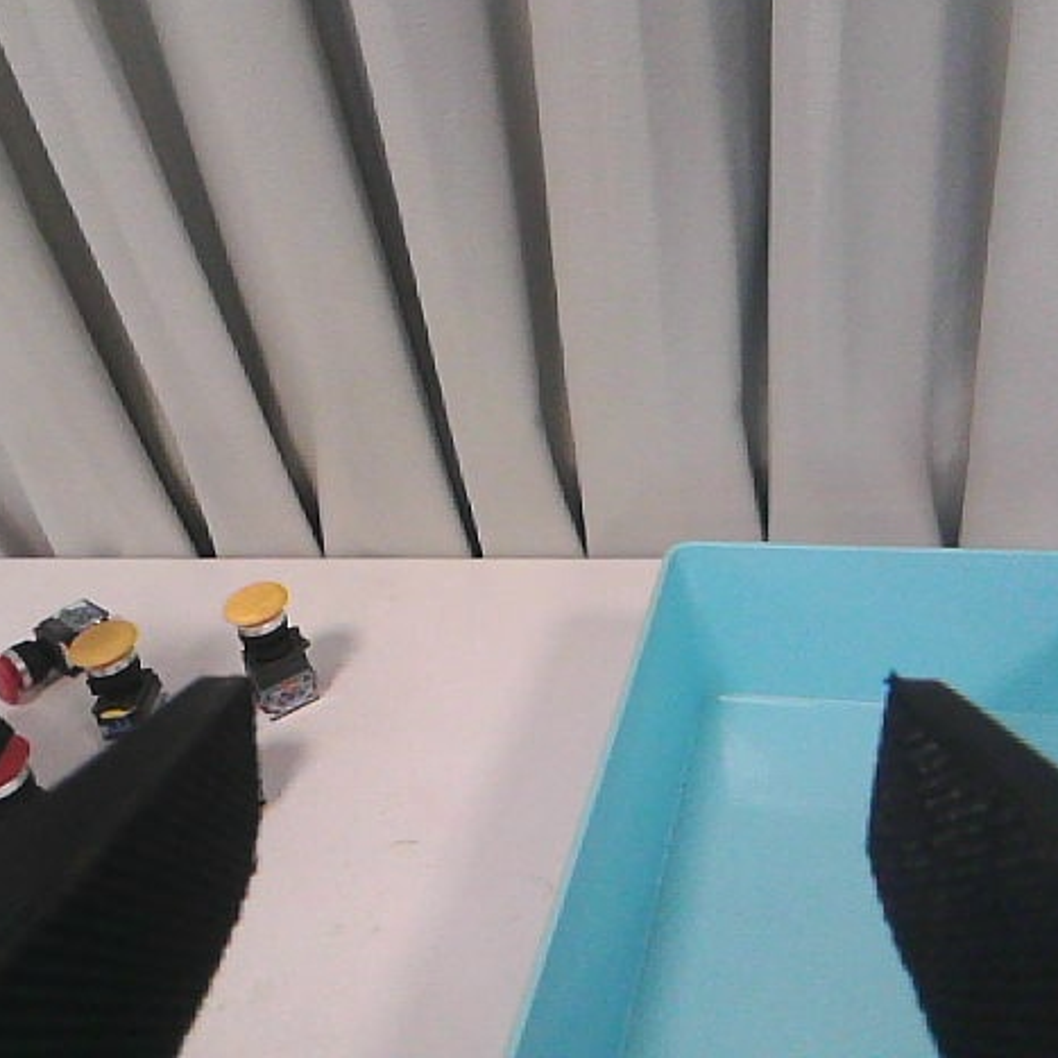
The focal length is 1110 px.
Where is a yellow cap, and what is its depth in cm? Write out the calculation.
Location: (250, 606)
Opposite edges: (228, 618), (285, 589)
Size in pixels = sqrt((285 - 228)**2 + (618 - 589)**2) = 64 px
Actual size ~ 3.6 cm
Distance = focal length * actual size / size in pixels = 1110 * 3.6 / 64 = 62.4 cm
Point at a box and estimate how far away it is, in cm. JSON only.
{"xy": [719, 932], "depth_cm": 50.4}
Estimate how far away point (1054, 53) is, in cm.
53.1
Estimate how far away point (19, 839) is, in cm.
8.0
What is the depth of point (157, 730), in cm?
9.7
